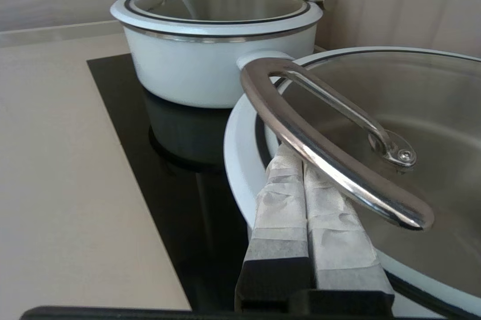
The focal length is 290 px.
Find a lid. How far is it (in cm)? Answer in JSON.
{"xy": [229, 14], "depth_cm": 59.8}
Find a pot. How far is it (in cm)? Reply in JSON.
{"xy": [189, 36], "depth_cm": 36.1}
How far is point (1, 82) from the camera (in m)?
0.51
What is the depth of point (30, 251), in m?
0.25
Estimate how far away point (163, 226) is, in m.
0.28
